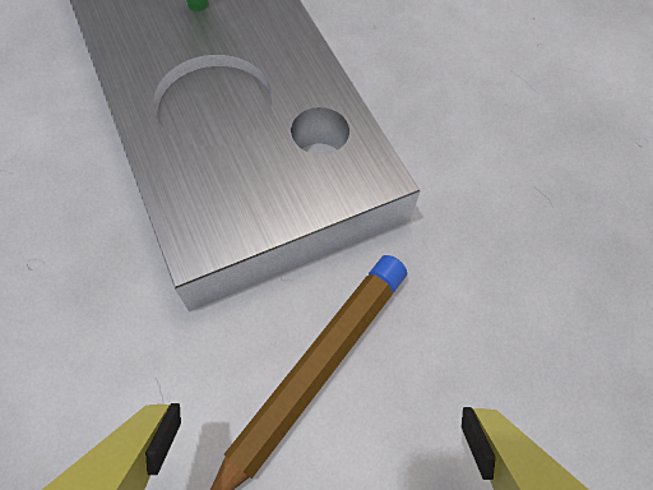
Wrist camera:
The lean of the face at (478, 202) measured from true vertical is 90°.
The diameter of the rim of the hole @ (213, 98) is 4.3 centimeters.
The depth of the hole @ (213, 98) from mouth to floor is 0.6 centimeters.
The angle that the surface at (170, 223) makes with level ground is 0°.
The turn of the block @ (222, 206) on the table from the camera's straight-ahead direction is 28°.
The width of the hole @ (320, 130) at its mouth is 2.1 centimeters.
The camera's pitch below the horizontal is 64°.
